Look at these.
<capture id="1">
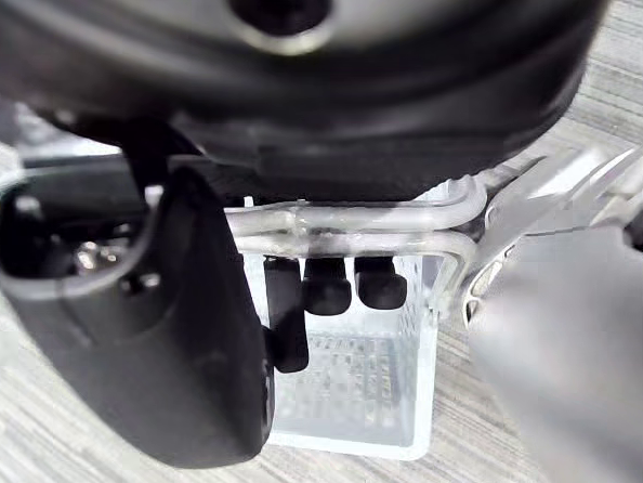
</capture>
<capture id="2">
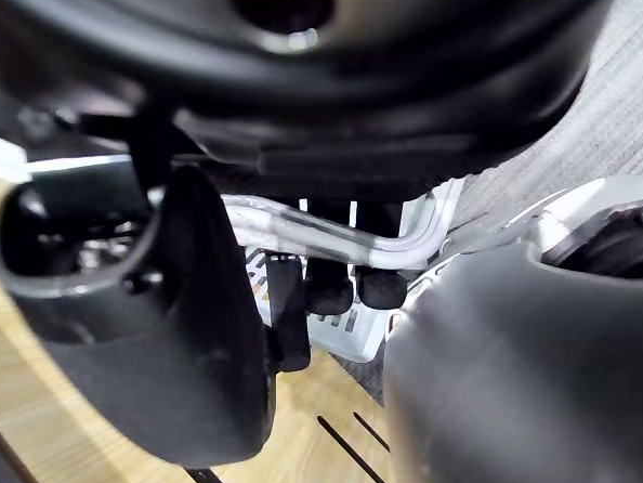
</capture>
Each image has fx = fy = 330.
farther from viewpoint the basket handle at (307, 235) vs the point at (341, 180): The basket handle at (307, 235)
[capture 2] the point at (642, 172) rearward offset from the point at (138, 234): 516 millimetres
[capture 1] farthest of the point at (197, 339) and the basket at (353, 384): The basket at (353, 384)
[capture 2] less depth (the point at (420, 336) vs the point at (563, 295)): The point at (563, 295)
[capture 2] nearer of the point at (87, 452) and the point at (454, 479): The point at (454, 479)
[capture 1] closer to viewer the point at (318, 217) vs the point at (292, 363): The point at (318, 217)
